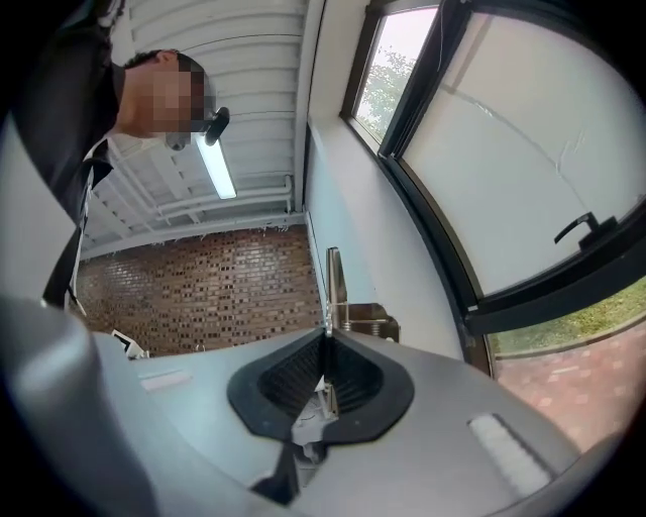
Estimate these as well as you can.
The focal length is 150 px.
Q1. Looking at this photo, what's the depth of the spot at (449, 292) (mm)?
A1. 435 mm

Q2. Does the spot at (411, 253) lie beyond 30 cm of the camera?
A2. yes

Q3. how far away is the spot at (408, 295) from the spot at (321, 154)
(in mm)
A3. 877 mm

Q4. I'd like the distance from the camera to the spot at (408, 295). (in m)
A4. 0.438 m

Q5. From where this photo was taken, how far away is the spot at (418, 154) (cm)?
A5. 56.5 cm

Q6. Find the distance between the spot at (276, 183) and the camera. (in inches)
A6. 76.8 in

